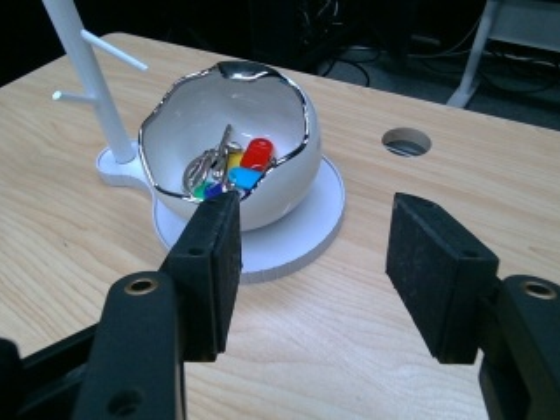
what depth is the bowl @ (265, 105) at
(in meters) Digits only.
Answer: 0.328
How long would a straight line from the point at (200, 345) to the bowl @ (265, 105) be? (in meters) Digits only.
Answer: 0.276
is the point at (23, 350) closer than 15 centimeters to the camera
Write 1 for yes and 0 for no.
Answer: 0
